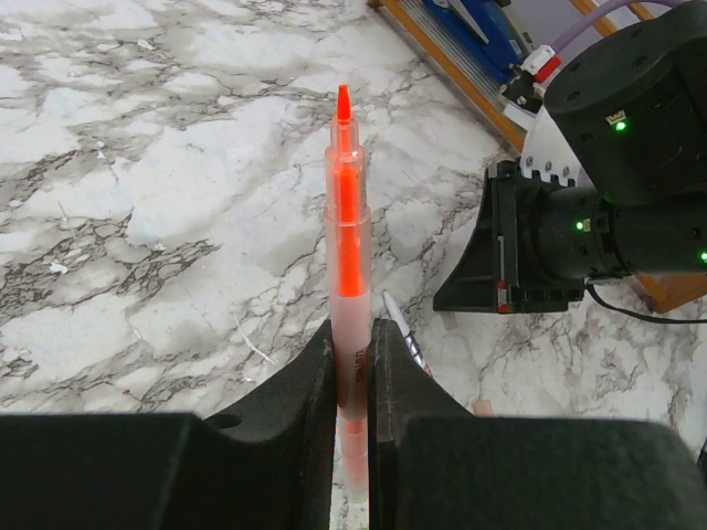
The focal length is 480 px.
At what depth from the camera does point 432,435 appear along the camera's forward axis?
0.036 meters

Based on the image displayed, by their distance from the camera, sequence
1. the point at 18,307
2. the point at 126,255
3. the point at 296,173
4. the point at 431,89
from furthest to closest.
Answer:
the point at 431,89 → the point at 296,173 → the point at 126,255 → the point at 18,307

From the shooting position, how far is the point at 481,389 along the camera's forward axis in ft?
1.190

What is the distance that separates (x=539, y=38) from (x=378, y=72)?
0.296 meters

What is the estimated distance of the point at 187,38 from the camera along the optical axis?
40.8cm

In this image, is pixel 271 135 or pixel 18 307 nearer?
pixel 18 307

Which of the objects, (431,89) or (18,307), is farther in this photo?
(431,89)

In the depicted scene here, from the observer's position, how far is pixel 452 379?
35.6 centimetres

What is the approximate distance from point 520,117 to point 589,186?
7.5cm

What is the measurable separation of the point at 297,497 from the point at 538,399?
0.362 meters

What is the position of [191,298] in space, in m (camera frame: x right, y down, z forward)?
(-0.099, 0.021, 0.301)

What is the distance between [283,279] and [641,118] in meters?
0.232

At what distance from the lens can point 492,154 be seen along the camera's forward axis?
525 mm

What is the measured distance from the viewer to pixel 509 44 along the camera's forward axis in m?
0.560

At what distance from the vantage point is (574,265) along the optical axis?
27.2cm

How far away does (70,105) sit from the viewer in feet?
1.084

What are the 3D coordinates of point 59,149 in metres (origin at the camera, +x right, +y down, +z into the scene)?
(-0.185, -0.073, 0.312)

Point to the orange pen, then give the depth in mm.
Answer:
(347, 243), 103 mm
